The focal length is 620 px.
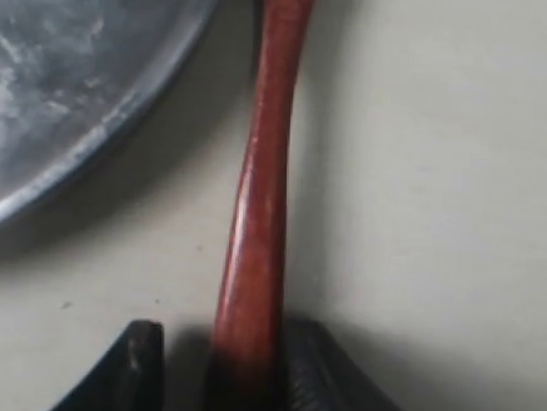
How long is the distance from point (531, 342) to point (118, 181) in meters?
0.093

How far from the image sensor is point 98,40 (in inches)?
5.04

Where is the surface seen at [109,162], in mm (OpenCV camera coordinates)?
(-35, -9, 131)

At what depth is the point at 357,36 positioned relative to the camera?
0.446ft

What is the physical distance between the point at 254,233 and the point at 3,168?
54 millimetres

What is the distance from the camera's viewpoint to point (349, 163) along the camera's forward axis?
0.134 m

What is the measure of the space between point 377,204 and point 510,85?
38 millimetres

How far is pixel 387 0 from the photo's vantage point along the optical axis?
13.7 cm

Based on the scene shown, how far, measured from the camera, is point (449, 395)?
0.432 feet

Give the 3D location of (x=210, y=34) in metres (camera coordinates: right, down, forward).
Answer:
(-0.014, -0.037, 0.135)

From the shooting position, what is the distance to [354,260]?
133 millimetres

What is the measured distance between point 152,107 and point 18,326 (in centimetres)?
5.5

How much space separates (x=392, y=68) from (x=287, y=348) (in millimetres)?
64

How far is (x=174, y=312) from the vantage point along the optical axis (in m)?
0.130

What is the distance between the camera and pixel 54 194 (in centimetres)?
12.2

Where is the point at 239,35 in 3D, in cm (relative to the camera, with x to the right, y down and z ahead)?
(-0.7, -3.7, 13.5)

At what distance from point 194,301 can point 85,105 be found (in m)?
0.047

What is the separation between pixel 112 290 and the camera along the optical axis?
13.0cm
